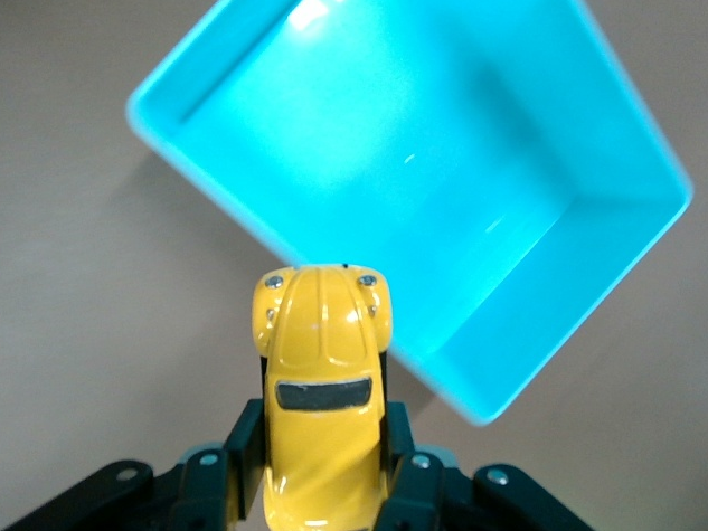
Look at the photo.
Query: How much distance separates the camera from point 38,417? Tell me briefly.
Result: Point 38,417 sits 341 mm from the camera.
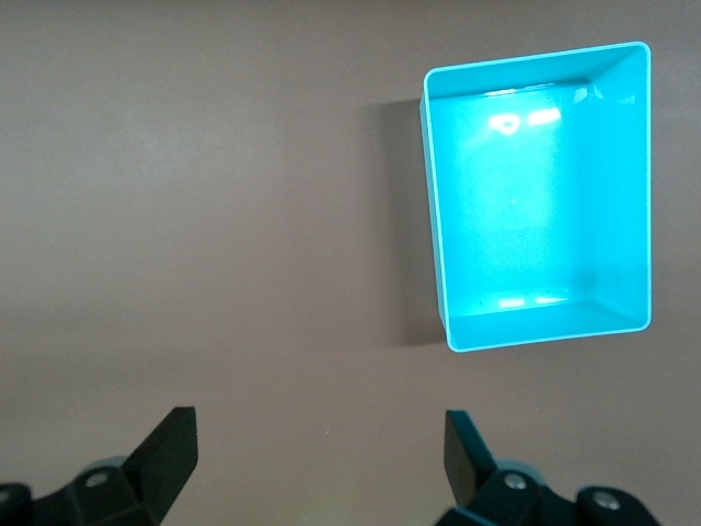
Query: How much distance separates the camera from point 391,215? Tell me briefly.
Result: Point 391,215 sits 579 mm from the camera.
